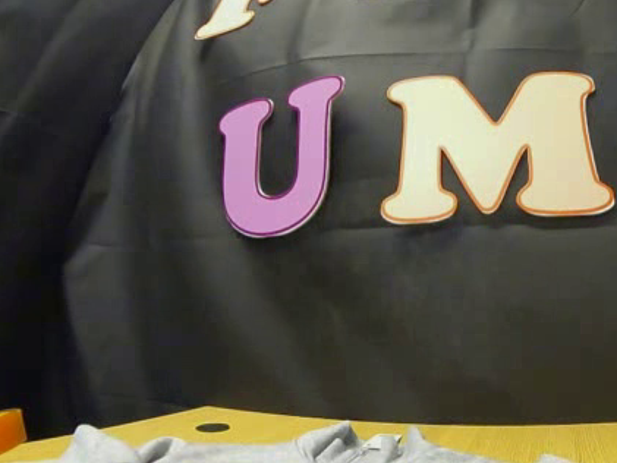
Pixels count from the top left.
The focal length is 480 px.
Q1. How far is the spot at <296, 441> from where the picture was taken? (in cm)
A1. 51.8

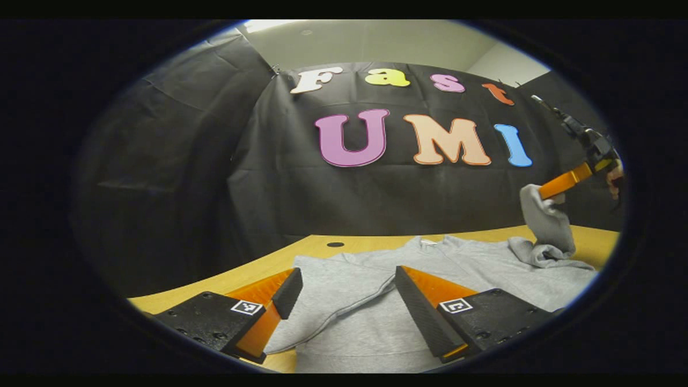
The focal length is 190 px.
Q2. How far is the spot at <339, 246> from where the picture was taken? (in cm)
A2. 51.6

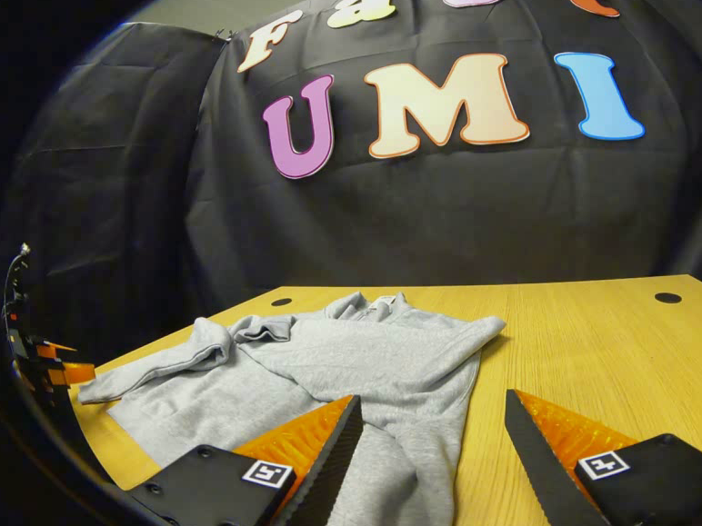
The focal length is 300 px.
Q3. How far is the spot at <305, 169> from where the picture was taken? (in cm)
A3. 79.2

